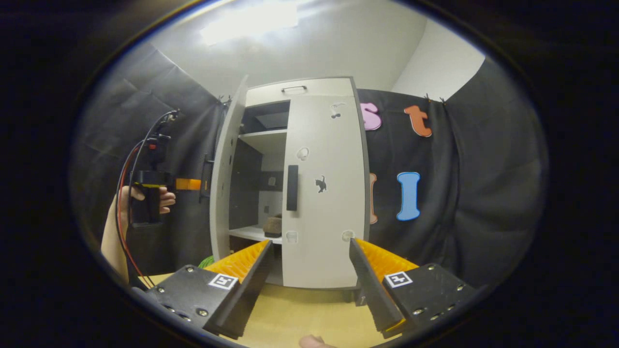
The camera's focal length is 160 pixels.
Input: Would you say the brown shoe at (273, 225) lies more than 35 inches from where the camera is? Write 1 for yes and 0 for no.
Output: 0
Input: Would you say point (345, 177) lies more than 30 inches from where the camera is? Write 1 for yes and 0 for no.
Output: 0
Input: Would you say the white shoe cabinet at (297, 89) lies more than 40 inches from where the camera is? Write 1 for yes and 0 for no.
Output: 0
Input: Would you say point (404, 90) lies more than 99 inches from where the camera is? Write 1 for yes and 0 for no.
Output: 0
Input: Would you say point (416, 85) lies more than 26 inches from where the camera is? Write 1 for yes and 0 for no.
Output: 1
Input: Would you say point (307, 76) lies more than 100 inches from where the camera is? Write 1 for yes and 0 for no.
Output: 0
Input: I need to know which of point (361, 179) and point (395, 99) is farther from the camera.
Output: point (395, 99)
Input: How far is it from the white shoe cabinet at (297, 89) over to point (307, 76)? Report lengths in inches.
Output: 59.9
